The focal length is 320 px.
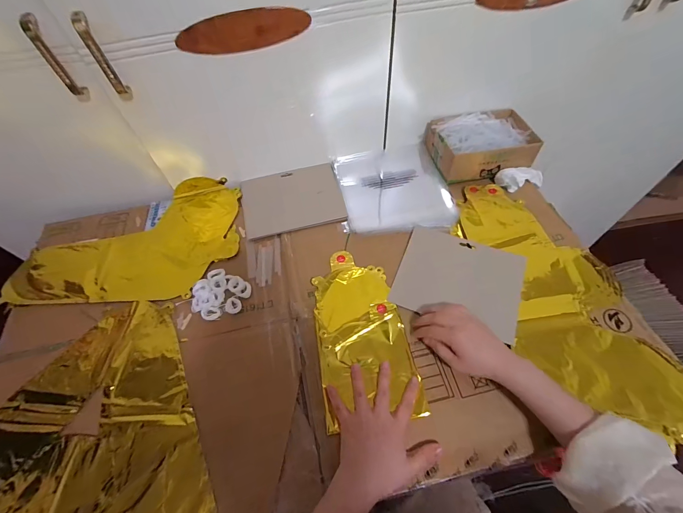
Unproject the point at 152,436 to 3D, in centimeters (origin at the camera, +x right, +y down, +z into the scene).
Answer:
(-25.4, 24.1, 42.5)

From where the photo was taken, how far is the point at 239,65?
548 millimetres

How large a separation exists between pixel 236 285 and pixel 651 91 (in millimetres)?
1348

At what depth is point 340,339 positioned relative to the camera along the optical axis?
480 millimetres

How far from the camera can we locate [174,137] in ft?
1.921

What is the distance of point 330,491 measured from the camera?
14.62 inches

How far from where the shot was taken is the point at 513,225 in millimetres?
578

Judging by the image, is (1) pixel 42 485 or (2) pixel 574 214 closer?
(1) pixel 42 485

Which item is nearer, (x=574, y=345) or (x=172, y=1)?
(x=574, y=345)

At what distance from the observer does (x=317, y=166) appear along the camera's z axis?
0.701 m

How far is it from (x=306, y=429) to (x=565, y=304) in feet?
1.430

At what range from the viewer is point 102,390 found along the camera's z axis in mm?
465

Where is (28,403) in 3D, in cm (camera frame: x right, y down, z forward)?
(-46.5, 21.8, 47.0)

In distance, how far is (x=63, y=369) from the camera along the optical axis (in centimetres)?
48.9

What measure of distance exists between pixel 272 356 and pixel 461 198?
459 millimetres

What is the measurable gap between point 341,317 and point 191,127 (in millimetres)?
441

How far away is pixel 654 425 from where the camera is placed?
0.411 metres

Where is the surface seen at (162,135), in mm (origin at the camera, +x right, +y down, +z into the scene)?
(-326, -221, 576)

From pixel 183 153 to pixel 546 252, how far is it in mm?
695

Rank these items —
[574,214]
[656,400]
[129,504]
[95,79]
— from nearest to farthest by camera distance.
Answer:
[129,504] < [656,400] < [95,79] < [574,214]

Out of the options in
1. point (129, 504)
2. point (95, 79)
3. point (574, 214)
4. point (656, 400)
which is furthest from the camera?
point (574, 214)

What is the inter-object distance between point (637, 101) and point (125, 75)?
55.67 inches

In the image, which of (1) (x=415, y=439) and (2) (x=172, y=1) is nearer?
(1) (x=415, y=439)
